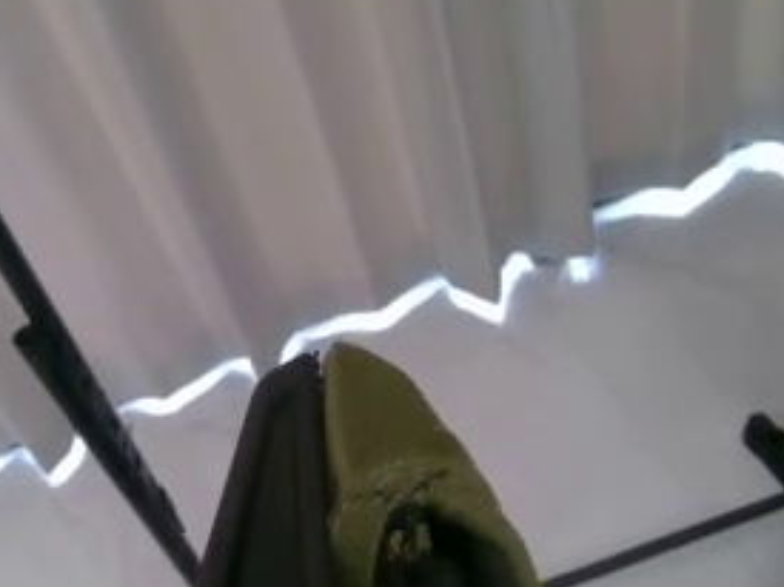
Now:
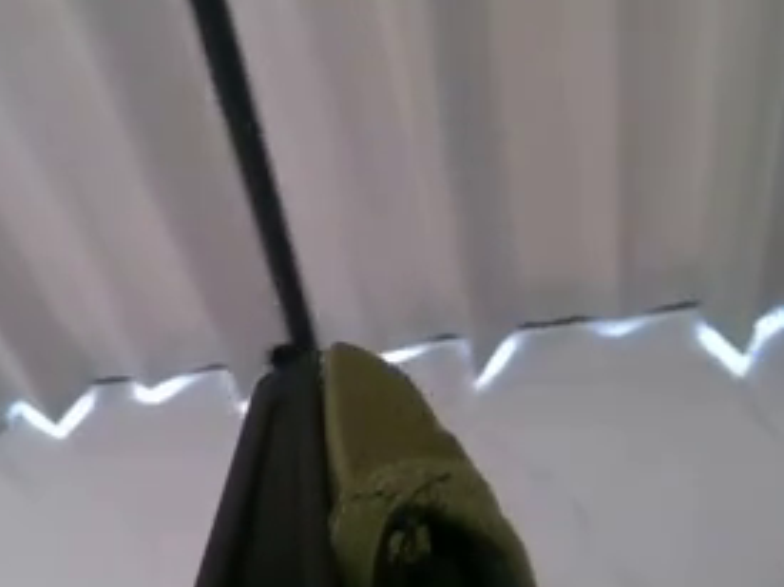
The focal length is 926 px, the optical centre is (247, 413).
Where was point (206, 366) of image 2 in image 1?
[7, 448]
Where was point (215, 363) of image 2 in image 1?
[14, 444]
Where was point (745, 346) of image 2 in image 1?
[496, 296]
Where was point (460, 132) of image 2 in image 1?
[180, 157]
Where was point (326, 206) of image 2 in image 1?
[77, 258]
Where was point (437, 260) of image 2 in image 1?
[197, 286]
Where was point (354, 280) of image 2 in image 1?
[126, 325]
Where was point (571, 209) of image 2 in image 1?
[302, 208]
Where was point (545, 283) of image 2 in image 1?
[302, 284]
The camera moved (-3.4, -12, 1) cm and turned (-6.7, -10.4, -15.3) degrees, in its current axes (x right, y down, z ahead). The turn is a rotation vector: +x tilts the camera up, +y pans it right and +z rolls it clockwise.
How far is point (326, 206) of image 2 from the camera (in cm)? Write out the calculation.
Same point in image 1: (77, 258)
Lens distortion: small
Corrected for the turn = (77, 258) rotated by (6.7, 10.4, 15.3) degrees = (305, 130)
Shift in y = 130 - 206 = -76 px
Pixels from centre = 130 - 413 = -283 px
Depth = (focal length × move down - pixels from centre × move ahead) / shift = (926 × (-12) - (-283) × 1) / (-76) = (-11112 - (-283)) / (-76) = -10829 / (-76) = 142.5 cm
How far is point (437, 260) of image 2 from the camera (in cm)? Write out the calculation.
Same point in image 1: (197, 286)
Lens distortion: small
Corrected for the turn = (197, 286) rotated by (6.7, 10.4, 15.3) degrees = (416, 186)
Shift in y = 186 - 260 = -74 px
Pixels from centre = 186 - 413 = -227 px
Depth = (focal length × move down - pixels from centre × move ahead) / shift = (926 × (-12) - (-227) × 1) / (-74) = (-11112 - (-227)) / (-74) = -10885 / (-74) = 147.1 cm
